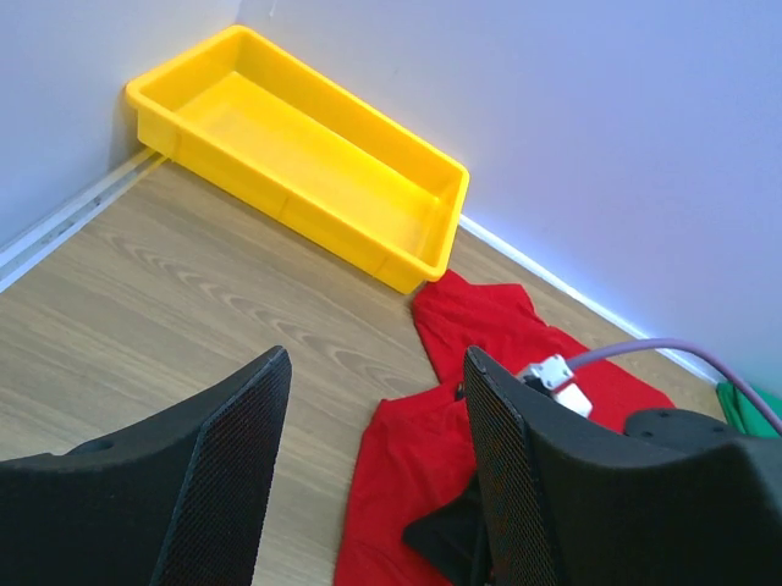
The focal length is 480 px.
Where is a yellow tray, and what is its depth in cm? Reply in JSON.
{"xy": [282, 202], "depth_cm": 50.9}
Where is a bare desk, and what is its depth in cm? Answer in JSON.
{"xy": [185, 307], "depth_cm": 42.6}
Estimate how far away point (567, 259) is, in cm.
74.2
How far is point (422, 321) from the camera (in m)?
0.550
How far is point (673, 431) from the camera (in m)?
0.256
